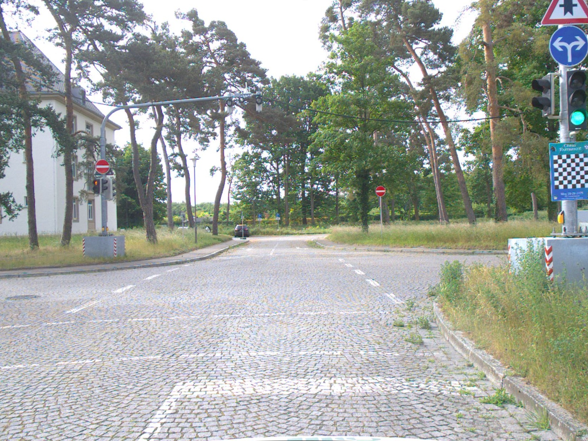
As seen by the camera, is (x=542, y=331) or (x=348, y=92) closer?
(x=542, y=331)

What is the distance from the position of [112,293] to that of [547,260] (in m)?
9.63

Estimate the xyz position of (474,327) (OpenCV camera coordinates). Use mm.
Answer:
(2214, 1244, 7243)

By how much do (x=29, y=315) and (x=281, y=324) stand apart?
5352 millimetres

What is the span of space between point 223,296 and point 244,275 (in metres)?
4.96

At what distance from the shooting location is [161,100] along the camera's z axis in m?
28.2

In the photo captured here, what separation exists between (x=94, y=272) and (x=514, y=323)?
59.3 ft

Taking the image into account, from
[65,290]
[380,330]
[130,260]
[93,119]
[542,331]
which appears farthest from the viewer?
[93,119]

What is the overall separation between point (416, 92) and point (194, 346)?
3633 cm

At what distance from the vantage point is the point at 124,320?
10.1 metres

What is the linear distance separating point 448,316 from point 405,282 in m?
5.73

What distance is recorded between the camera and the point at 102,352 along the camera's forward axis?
7.43m

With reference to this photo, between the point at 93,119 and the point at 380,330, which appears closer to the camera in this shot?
the point at 380,330

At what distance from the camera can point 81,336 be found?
28.7ft

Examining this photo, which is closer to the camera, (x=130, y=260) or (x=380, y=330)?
(x=380, y=330)

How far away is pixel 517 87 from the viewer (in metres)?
29.3

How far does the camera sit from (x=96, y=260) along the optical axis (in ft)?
81.1

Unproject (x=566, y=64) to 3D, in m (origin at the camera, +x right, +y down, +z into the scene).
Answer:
(4.15, -2.27, 8.97)

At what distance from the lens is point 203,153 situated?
6037 centimetres

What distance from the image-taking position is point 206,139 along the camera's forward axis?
6002cm

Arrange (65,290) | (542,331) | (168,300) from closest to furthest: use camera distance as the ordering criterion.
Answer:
(542,331), (168,300), (65,290)

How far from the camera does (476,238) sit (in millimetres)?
29508

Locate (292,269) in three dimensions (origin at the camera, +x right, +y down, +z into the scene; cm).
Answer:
(-5, 150, 1889)
